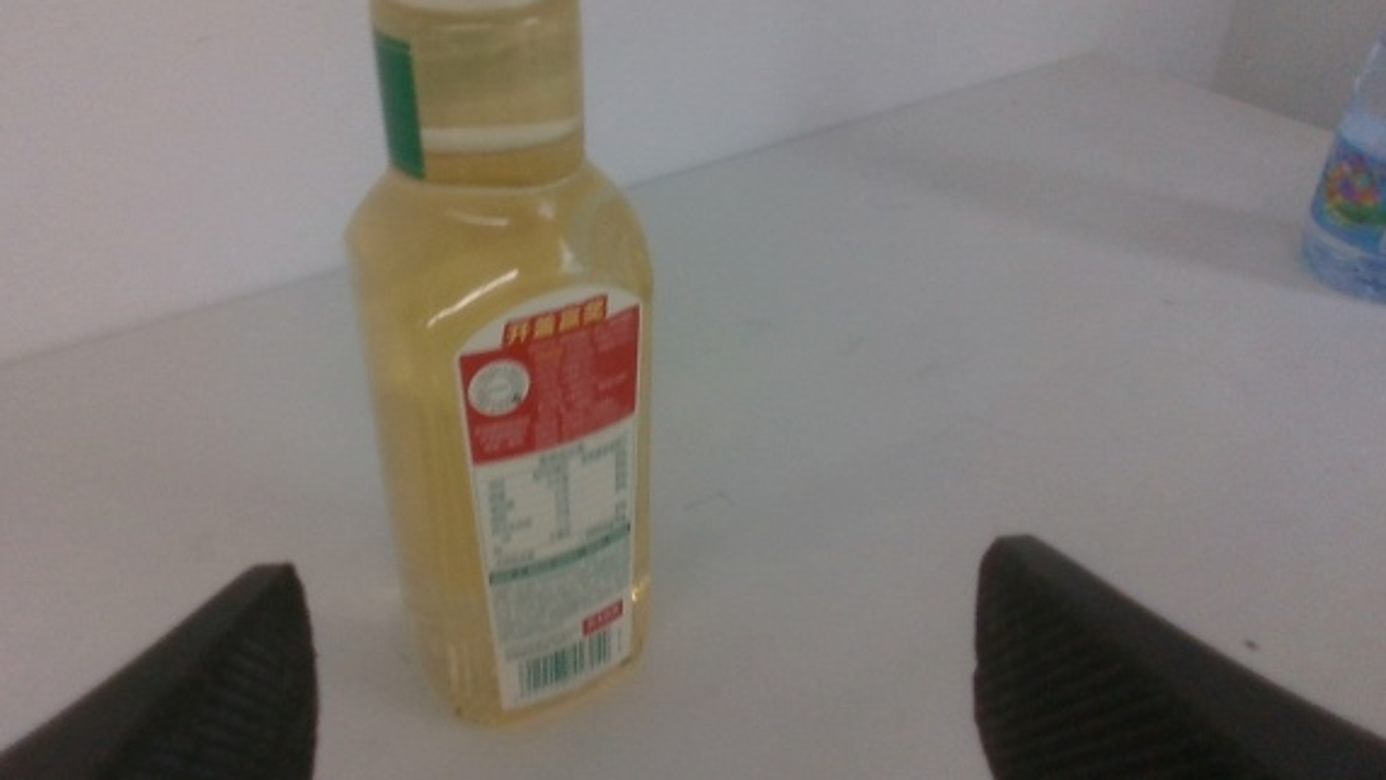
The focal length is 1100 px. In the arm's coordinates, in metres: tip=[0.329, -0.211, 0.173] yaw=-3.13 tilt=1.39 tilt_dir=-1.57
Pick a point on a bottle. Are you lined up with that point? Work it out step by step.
Bottle: pixel (507, 400)
Where the gripper would land, going straight down: below the picture
Error right in the picture ≈ -0.026 m
Error up in the picture ≈ 0.108 m
Picture right, in the arm's axes = (cos(yaw), sin(yaw)) = (cos(-3.13), sin(-3.13)) = (-1.000, -0.012)
Picture up, in the arm's axes = (-sin(yaw), cos(yaw)) = (0.012, -1.000)
Move = error right * picture right + error up * picture up = -0.026 * (-1.000, -0.012) + 0.108 * (0.012, -1.000) = (0.027, -0.108) m
Goal = tip + move = (0.329, -0.211) + (0.027, -0.108) = (0.356, -0.319) m
Length of the move = sqrt(0.027^2 + (-0.108)^2) = 0.111 m
Lined up (within 0.02 m)? 0.111 >= 0.02, so no
